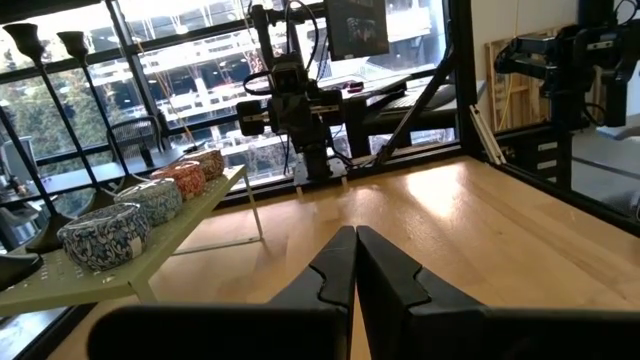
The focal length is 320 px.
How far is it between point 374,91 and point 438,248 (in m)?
0.860

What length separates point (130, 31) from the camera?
9.858ft

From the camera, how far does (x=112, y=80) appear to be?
3083 millimetres

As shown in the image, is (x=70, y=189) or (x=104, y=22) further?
(x=104, y=22)

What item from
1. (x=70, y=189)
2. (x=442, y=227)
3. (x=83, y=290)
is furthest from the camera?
(x=70, y=189)

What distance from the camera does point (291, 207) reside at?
681mm

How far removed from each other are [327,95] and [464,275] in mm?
371

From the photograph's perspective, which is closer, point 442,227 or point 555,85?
point 442,227

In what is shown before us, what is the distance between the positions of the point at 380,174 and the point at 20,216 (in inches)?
129.83

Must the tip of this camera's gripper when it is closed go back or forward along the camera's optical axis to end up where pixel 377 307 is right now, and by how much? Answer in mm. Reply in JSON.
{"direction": "back", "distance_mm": 34}

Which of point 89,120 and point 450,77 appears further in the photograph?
point 89,120

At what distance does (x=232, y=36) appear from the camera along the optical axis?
308.6 cm

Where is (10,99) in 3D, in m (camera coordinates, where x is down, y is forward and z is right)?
(-0.774, 2.966, -2.888)

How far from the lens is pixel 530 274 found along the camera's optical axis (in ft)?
1.134

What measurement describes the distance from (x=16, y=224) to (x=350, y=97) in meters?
2.923

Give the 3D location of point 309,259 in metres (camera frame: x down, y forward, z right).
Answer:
(0.111, 0.471, -0.020)

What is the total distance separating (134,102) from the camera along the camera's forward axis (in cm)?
315.9

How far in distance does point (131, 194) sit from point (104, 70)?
349.3 centimetres

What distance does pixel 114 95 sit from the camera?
3.122 meters

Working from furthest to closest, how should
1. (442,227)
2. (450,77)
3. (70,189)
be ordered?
1. (70,189)
2. (450,77)
3. (442,227)

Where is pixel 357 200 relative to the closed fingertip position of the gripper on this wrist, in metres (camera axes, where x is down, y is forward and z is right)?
(0.015, 0.531, 0.058)

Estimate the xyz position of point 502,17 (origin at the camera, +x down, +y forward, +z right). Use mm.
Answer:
(-1510, 2919, 1635)

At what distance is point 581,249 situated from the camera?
14.43 inches

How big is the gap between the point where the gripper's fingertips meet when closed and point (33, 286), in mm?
298

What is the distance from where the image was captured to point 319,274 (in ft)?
0.230

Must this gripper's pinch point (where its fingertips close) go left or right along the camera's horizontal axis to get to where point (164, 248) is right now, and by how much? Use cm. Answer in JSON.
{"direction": "left", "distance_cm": 14.8}

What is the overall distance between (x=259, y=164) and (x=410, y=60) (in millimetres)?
1856
